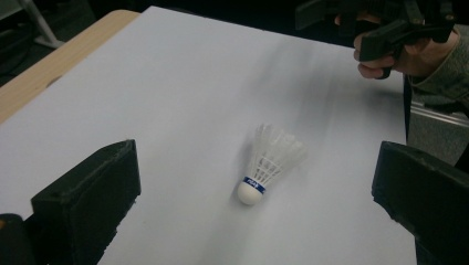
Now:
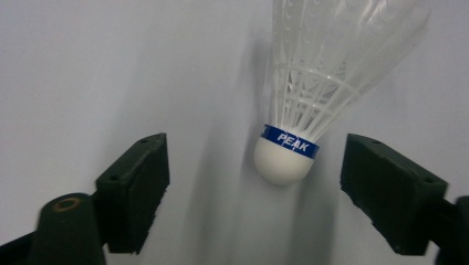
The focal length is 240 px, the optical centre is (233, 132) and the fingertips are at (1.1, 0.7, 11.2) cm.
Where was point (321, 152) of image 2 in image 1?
[266, 195]
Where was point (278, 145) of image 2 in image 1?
[249, 185]
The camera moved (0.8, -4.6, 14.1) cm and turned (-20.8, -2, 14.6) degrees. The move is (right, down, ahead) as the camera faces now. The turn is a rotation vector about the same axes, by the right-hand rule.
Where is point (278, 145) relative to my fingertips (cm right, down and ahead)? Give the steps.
In image 1: (249, 185)
Lens distortion: small
With the camera's turn undone = (249, 185) rotated by (20.8, 2, -14.6) degrees = (259, 91)
Shift in y = 91 - 145 = -54 px
Pixels from centre = 91 - 132 = -41 px
Depth = (focal length × move down - pixels from centre × move ahead) / shift = (240 × (-4.6) - (-41) × 14.1) / (-54) = (-1104 - (-578.1)) / (-54) = -525.9 / (-54) = 9.7 cm
Right of the camera = (x - centre x) × depth / focal length = (278 - 233) × 9.7 / 240 = 1.8 cm
Down from the camera = (y - centre y) × depth / focal length = (145 - 132) × 9.7 / 240 = 0.5 cm
Offset = (right, down, depth) - fingertips = (1.8, 0.5, 9.7) - (1.1, 0.7, 11.2) = (0.7, -0.2, -1.5) cm
Between the fingers? yes
